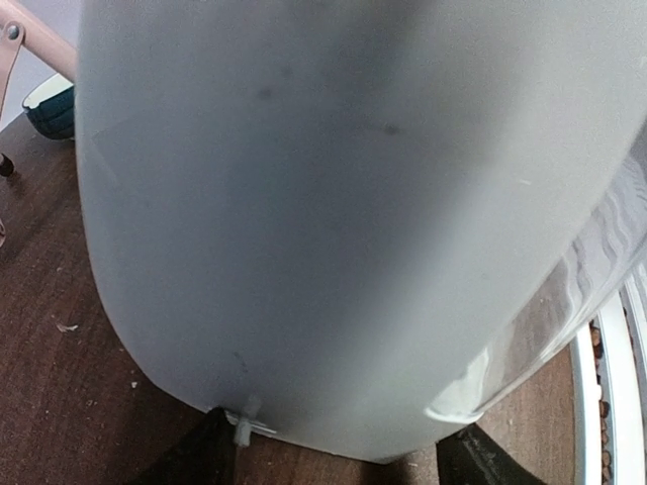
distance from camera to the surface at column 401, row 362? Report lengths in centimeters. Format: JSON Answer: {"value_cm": 6.3}
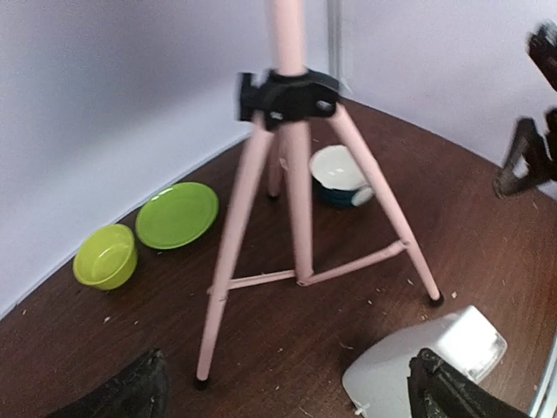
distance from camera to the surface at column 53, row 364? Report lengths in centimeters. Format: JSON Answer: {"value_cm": 31.4}
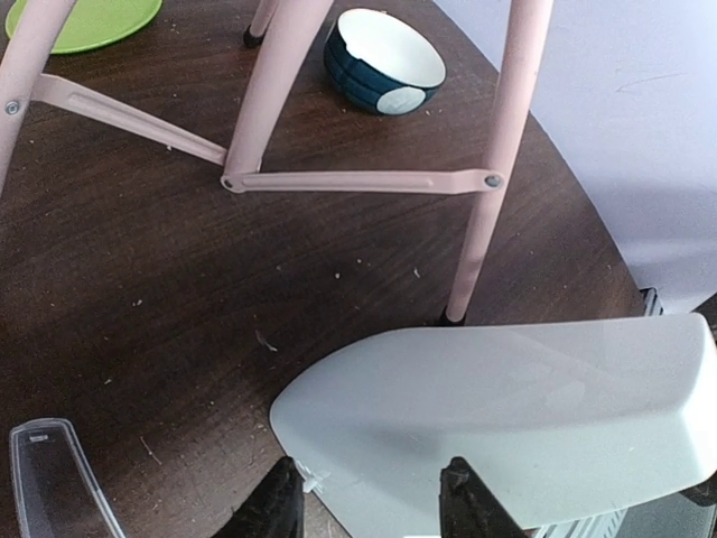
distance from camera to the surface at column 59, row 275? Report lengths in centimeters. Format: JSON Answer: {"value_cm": 16.9}
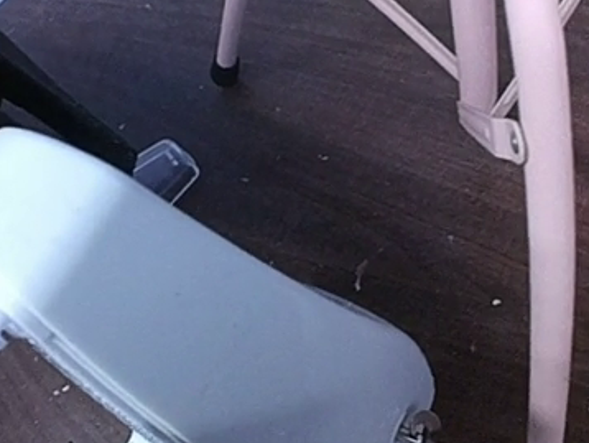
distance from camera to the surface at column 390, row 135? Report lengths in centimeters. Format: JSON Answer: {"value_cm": 31.8}
